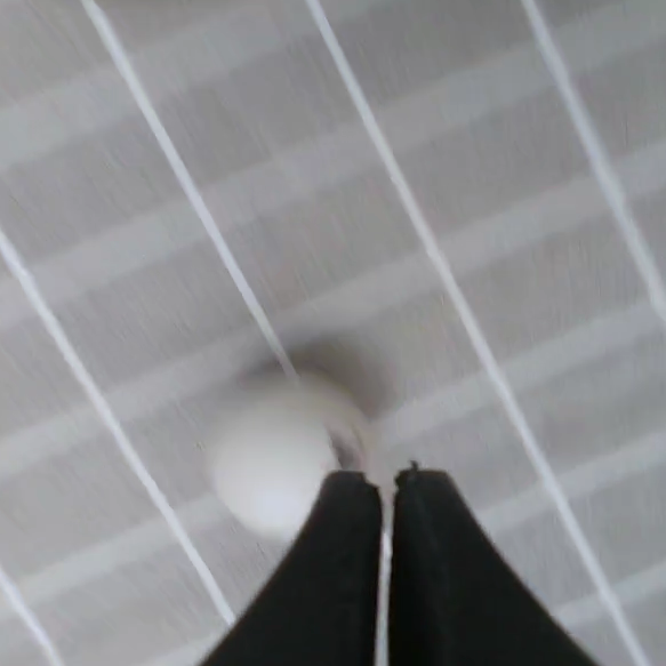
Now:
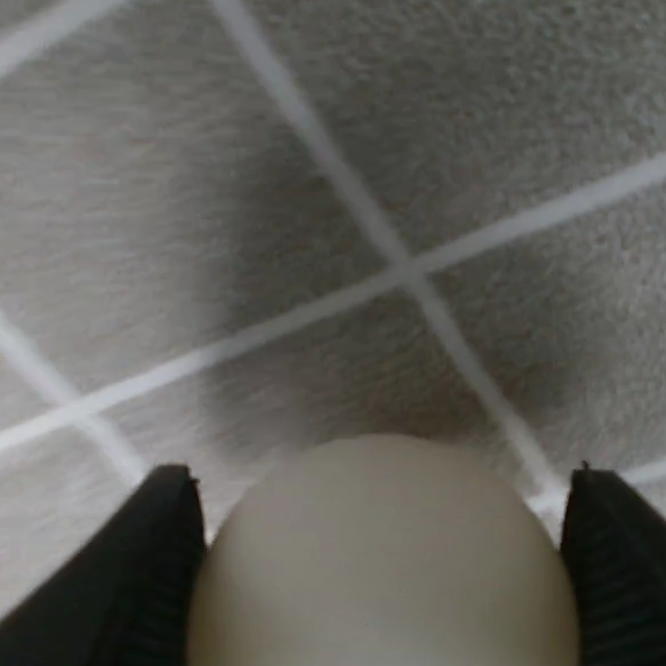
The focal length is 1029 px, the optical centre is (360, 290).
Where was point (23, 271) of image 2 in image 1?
[90, 333]
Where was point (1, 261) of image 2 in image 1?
[81, 328]
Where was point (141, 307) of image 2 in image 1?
[143, 352]
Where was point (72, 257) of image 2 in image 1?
[115, 325]
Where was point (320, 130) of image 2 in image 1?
[232, 264]
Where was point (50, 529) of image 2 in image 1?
[73, 493]
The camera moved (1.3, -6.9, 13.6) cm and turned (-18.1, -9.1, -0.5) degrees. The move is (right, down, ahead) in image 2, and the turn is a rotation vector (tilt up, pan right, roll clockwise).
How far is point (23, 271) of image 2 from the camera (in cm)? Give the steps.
In image 1: (90, 333)
Lens distortion: small
With the camera's turn undone = (90, 333) rotated by (18.1, 9.1, 0.5) degrees = (255, 2)
Parallax in y = 2 - 271 = -269 px
Pixels from centre = 2 - 290 = -288 px
Depth = (focal length * move down - pixels from centre * move ahead) / parallax = (1029 * (-6.9) - (-288) * 13.6) / (-269) = (-7100.1 - (-3916.8)) / (-269) = -3183.3 / (-269) = 11.8 cm
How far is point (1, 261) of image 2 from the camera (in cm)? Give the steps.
In image 1: (81, 328)
Lens distortion: small
With the camera's turn undone = (81, 328) rotated by (18.1, 9.1, 0.5) degrees = (246, -3)
Parallax in y = -3 - 261 = -264 px
Pixels from centre = -3 - 290 = -293 px
Depth = (focal length * move down - pixels from centre * move ahead) / parallax = (1029 * (-6.9) - (-293) * 13.6) / (-264) = (-7100.1 - (-3984.8)) / (-264) = -3115.3 / (-264) = 11.8 cm
